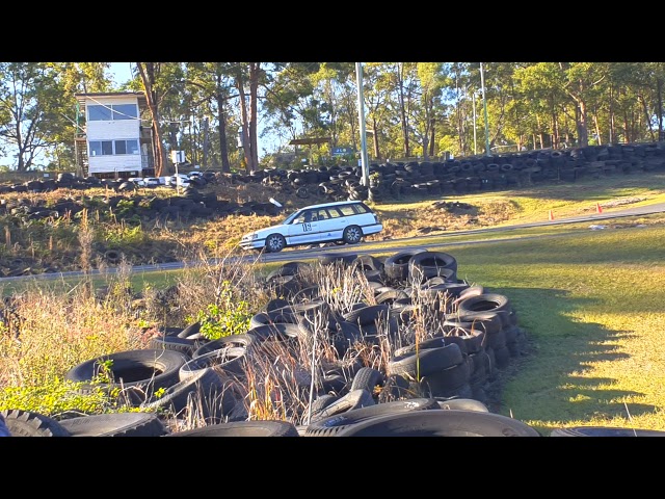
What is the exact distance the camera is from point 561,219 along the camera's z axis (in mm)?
27094

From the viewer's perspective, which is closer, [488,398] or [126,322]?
[488,398]

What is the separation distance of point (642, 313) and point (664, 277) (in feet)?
7.00

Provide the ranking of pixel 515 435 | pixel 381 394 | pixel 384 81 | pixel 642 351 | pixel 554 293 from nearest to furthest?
pixel 515 435 → pixel 381 394 → pixel 642 351 → pixel 554 293 → pixel 384 81

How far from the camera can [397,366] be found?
7.53 metres

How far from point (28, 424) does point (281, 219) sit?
90.7 ft

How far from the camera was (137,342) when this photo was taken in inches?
380

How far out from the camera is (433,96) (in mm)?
79562

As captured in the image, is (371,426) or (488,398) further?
(488,398)

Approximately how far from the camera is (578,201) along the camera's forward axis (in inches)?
1361

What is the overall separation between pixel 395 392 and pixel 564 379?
2.39 metres

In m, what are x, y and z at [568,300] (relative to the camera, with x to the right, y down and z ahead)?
(3.92, 0.85, 11.95)

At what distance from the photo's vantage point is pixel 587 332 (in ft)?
33.5

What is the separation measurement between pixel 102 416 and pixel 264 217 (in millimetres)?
26576

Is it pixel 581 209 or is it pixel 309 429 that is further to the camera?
pixel 581 209

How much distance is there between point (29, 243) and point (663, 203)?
23.6 metres

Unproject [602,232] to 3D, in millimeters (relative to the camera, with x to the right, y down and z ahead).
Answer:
(6847, -435, 18297)

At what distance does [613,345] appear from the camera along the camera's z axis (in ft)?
31.0

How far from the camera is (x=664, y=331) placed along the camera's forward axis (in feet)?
31.6

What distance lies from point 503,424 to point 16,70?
70.5m

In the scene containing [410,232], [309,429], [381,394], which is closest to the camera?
[309,429]

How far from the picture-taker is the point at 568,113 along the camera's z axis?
238 ft

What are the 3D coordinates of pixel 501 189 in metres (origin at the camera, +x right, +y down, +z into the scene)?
(9.24, -3.27, 39.44)
